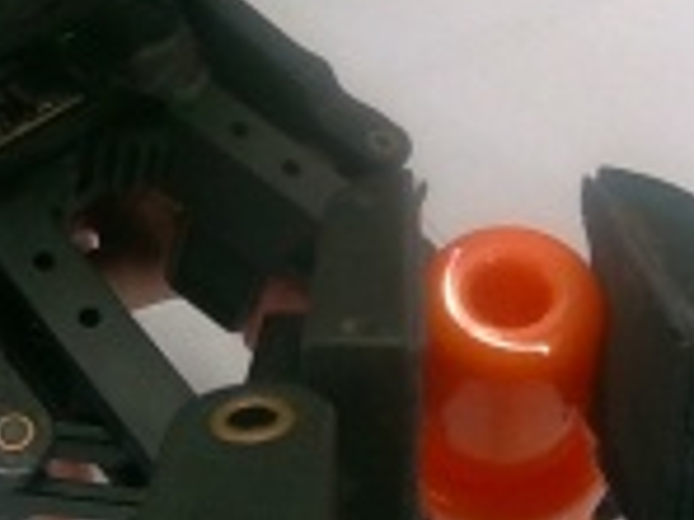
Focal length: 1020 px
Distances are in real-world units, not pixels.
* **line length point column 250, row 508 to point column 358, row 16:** 40.5 centimetres
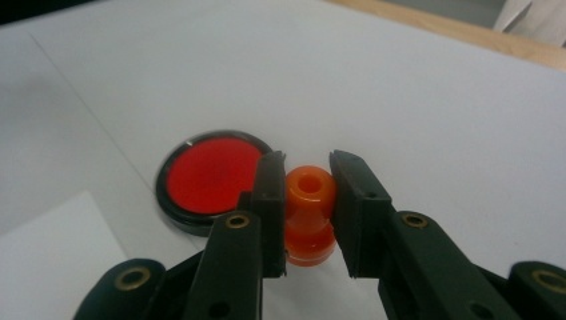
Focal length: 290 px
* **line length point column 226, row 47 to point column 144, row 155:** 15.2 centimetres
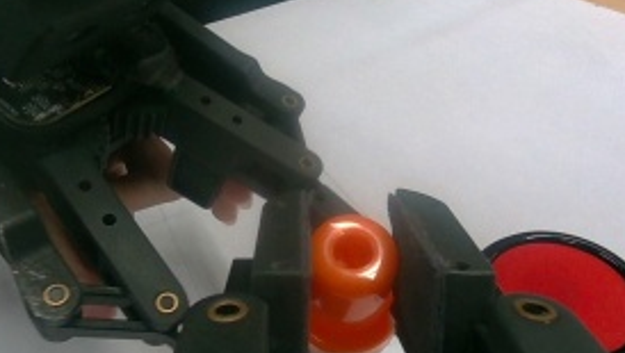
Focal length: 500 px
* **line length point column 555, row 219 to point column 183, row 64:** 18.9 centimetres
